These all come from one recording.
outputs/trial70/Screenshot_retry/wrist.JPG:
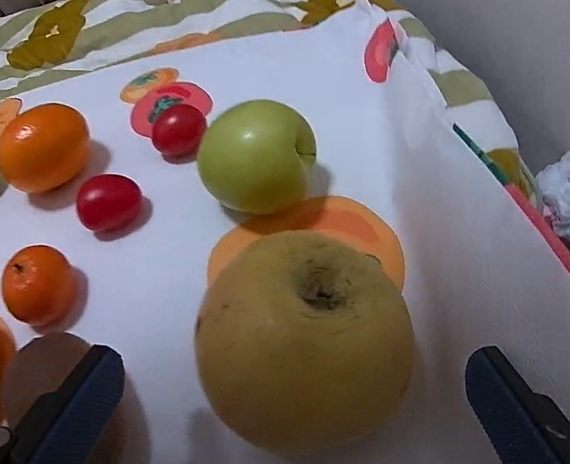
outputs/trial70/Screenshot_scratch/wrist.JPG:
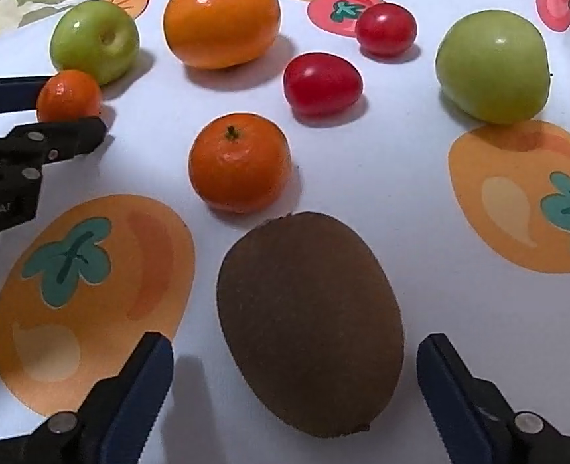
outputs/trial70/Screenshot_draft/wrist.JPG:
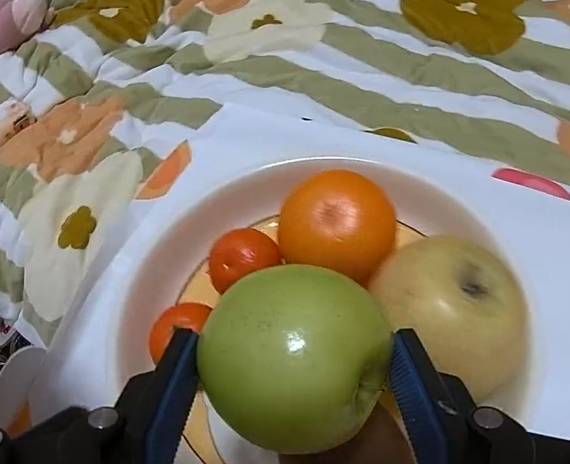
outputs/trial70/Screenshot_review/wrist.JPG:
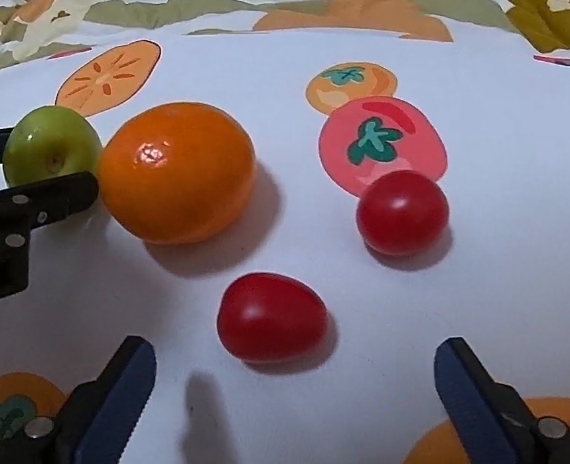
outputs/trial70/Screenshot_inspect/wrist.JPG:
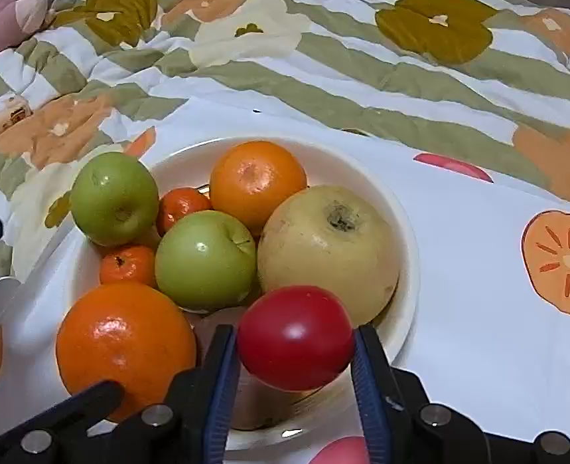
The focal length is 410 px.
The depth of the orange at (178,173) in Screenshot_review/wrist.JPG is 13 centimetres.
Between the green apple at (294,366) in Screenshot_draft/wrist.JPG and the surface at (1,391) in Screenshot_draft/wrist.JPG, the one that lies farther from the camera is the surface at (1,391) in Screenshot_draft/wrist.JPG.
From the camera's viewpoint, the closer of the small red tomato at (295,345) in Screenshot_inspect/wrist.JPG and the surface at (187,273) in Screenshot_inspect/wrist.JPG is the small red tomato at (295,345) in Screenshot_inspect/wrist.JPG.
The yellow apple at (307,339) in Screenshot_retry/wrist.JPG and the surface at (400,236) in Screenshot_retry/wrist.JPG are 10 centimetres apart.
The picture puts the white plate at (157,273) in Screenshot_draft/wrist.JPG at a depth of 21 centimetres.
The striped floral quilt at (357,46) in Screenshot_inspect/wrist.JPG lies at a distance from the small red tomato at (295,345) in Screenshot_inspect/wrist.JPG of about 73 centimetres.
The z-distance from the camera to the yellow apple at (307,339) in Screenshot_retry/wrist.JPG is 10 centimetres.
